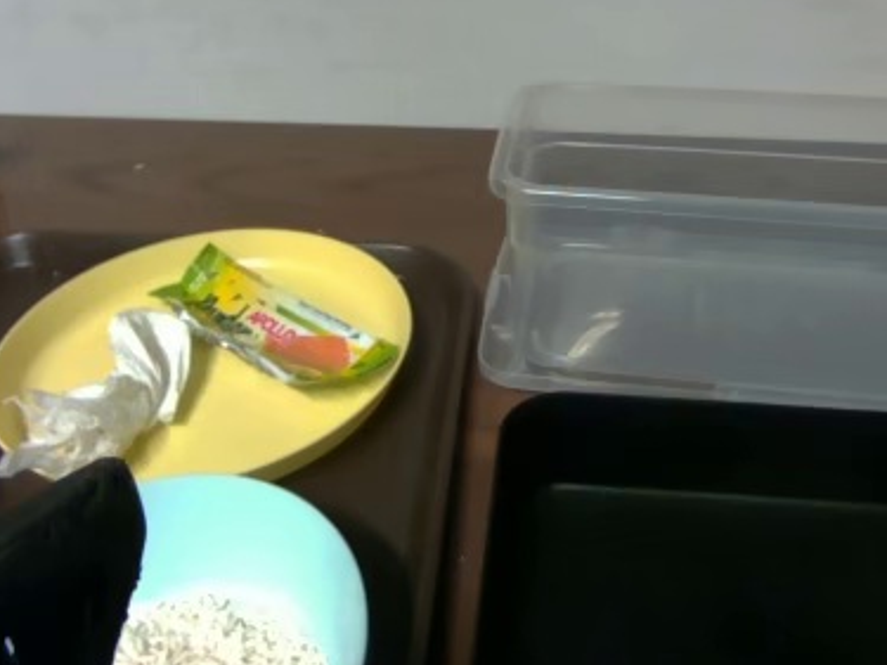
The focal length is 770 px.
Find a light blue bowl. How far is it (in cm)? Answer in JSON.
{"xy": [244, 540], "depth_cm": 24.9}
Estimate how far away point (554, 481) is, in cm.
30.4
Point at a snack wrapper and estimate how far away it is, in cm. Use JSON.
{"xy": [240, 313], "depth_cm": 38.6}
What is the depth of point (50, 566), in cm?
7.8
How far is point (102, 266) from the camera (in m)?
0.40
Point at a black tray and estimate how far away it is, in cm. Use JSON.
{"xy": [691, 552], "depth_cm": 27.9}
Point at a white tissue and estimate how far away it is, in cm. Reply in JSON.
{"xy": [81, 424], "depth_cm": 28.2}
